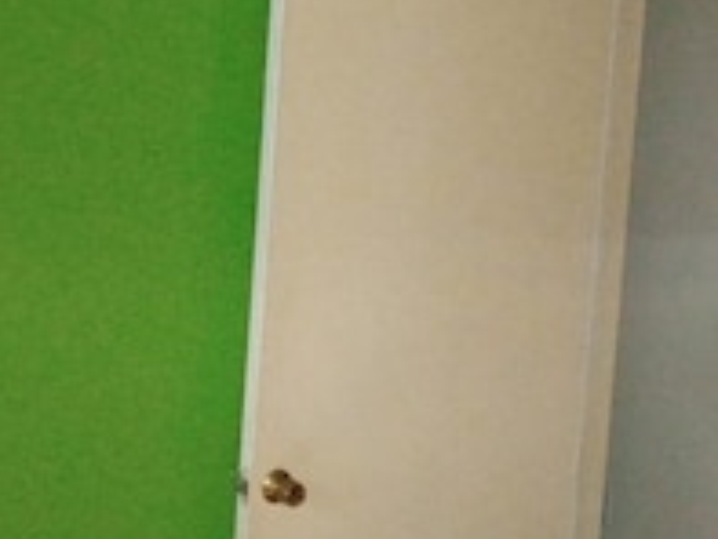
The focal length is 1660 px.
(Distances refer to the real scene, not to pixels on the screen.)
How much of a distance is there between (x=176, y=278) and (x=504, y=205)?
0.59 metres

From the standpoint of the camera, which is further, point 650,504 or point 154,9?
point 650,504

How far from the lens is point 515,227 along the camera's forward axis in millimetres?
2910

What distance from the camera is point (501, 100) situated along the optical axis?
2.83m

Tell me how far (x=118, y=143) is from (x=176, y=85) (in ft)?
0.45

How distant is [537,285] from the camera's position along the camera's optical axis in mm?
2968

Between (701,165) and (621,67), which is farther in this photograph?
(701,165)

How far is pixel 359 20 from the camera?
2.64 m

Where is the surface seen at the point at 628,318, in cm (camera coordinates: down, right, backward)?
(13, 70, -427)

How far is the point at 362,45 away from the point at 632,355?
188 centimetres

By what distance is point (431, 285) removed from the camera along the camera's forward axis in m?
2.84

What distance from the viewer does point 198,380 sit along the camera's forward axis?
110 inches

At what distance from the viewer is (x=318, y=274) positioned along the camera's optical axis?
2.70 meters

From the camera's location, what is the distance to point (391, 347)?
2.81 metres

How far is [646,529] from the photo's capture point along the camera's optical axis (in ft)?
14.1

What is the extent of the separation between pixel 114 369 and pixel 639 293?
1.89 meters

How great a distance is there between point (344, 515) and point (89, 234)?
646mm

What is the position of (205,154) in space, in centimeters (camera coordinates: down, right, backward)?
(-19, -25, -272)

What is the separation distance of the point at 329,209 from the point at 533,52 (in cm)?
48

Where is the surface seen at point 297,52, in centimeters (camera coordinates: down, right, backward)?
(-34, -10, -258)

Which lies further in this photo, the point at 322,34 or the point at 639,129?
the point at 639,129
